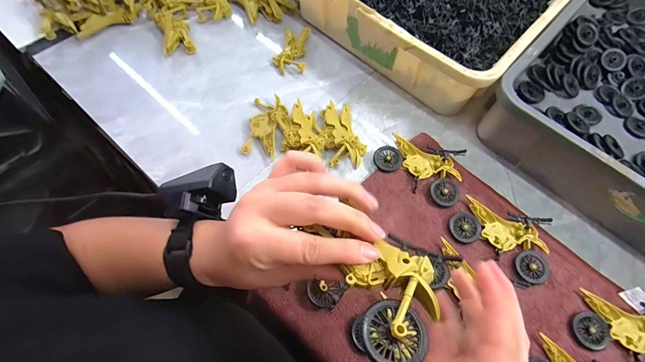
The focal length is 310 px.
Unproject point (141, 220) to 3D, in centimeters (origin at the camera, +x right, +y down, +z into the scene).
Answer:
(-17.6, 3.9, 29.8)

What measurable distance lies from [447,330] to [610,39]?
619 millimetres

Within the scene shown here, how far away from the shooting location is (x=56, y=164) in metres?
0.548

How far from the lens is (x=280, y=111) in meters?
0.435

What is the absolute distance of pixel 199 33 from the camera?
1.693 feet

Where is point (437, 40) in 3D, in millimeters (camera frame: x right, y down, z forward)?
(181, -222, 480)

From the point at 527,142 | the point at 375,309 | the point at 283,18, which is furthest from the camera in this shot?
the point at 283,18

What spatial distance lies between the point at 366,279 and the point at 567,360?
28.8 centimetres

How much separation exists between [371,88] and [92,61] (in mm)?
435

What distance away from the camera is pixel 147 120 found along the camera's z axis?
435 millimetres

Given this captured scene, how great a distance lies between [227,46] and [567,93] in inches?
21.89

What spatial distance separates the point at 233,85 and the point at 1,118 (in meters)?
0.331

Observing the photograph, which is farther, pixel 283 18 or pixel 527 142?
pixel 283 18

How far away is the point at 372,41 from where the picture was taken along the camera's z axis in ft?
1.503

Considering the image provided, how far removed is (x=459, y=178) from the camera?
0.403m

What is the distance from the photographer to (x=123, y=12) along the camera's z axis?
491 millimetres

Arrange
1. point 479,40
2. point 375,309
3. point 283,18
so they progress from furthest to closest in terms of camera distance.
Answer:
point 283,18 > point 479,40 > point 375,309

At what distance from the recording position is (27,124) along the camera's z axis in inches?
18.55

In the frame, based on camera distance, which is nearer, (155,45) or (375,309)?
(375,309)

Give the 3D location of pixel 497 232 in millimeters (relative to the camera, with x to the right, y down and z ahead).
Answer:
(214, 64, 373)

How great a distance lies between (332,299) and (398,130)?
255 millimetres

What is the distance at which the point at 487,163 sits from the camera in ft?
1.413

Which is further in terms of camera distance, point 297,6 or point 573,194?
point 297,6
